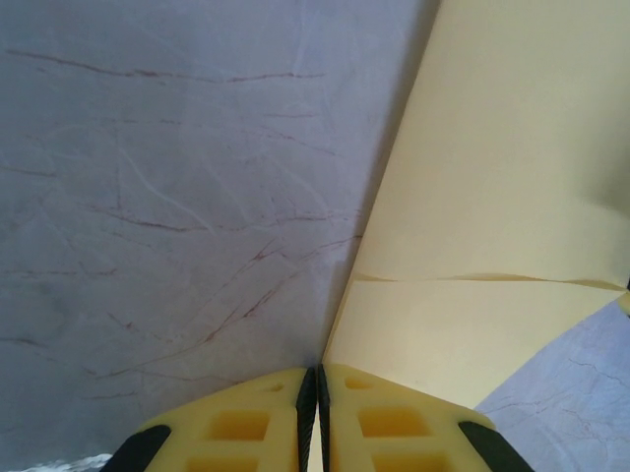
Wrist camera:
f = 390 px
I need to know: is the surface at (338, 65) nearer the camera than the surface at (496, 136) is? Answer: Yes
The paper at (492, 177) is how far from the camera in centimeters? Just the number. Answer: 9.6
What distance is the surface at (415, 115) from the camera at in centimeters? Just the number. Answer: 7.9
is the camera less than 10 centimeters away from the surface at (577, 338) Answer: No
